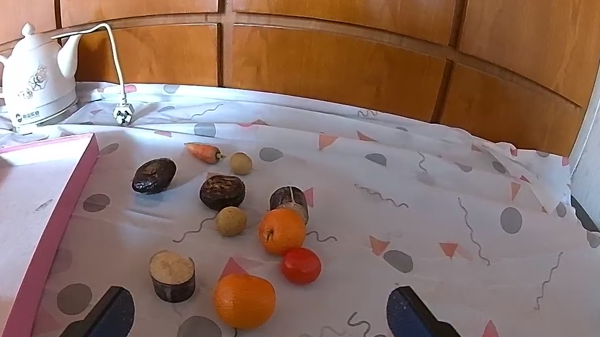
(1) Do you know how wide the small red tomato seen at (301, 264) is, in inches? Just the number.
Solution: 1.3
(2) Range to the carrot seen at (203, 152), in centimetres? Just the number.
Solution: 36.7
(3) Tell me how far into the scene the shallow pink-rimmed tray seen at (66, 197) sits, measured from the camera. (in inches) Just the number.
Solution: 10.2
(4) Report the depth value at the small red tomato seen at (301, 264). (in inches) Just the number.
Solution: 9.1
